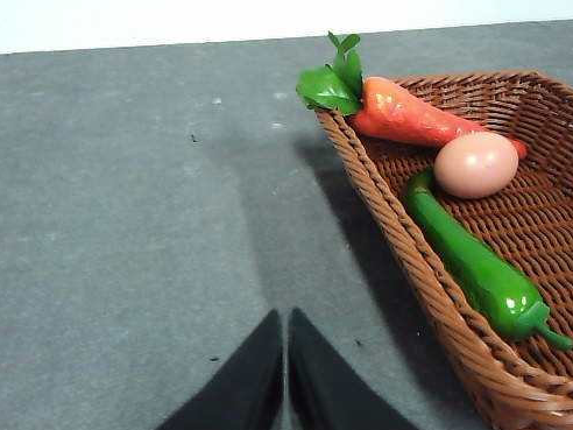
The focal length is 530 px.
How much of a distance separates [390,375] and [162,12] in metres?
0.591

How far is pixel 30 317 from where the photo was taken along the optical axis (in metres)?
0.306

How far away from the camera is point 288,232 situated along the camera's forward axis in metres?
0.370

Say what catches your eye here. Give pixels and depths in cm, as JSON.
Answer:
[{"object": "green pepper", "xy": [476, 261], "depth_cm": 27.6}, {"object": "basket", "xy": [465, 311], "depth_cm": 21.1}]

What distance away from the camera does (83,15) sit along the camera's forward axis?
2.236 ft

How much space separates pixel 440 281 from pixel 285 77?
438 mm

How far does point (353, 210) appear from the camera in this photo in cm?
39.0

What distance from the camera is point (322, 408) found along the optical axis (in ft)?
0.264

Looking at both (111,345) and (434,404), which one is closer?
(434,404)

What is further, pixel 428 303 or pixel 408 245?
pixel 408 245

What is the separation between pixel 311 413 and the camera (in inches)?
3.44

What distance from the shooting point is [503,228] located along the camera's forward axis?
35.4 cm

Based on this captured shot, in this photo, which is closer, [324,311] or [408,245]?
[408,245]

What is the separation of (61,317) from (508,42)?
0.659m

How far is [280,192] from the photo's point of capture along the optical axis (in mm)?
411

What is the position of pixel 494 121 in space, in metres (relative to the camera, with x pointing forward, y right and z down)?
(0.443, 0.174, -0.078)

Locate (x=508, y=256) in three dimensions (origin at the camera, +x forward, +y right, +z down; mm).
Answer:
(330, 137, 26)

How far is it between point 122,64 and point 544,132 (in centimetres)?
49.5
